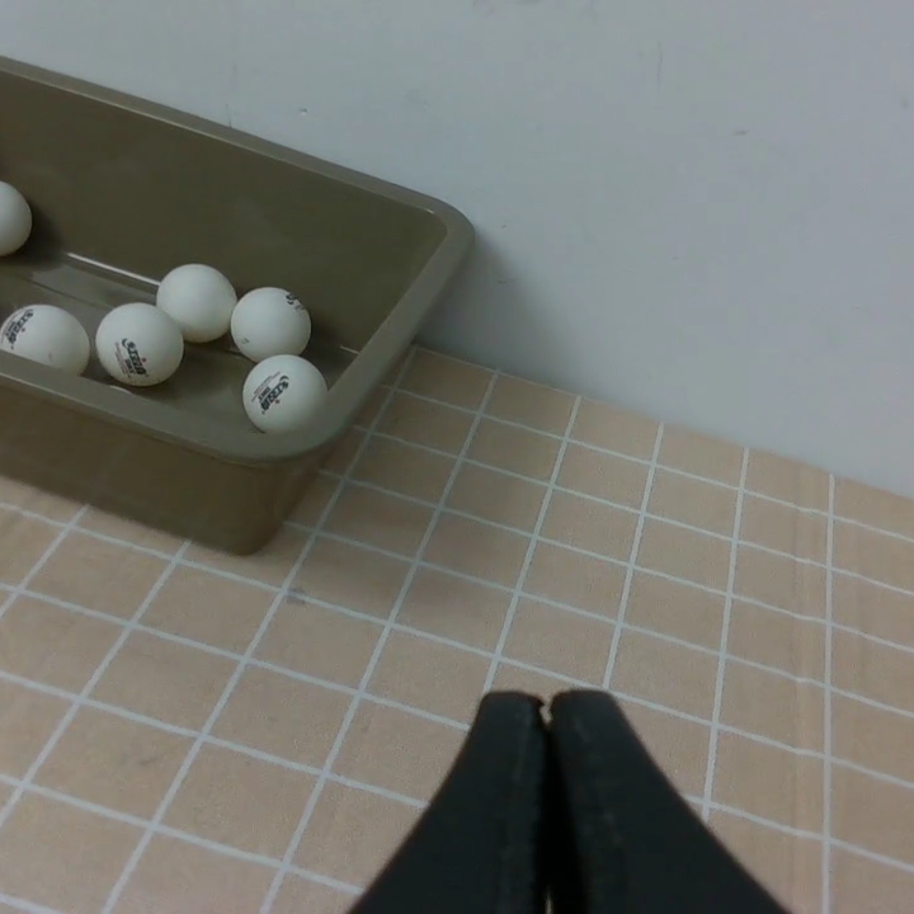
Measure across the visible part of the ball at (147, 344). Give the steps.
Actual size ≈ 4.0 cm
Endpoints: (95, 344), (183, 344)
Size in the image = 183 - 95 = 88 px
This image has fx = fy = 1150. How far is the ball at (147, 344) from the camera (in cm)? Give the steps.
Depth = focal length × actual size / size in the image = 1150 × 4.0 / 88 = 52.3 cm
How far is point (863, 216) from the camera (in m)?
0.540
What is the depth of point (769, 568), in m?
0.560
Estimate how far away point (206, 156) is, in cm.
59.2
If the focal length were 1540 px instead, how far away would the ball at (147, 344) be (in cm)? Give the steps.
Depth = focal length × actual size / size in the image = 1540 × 4.0 / 88 = 70.0 cm
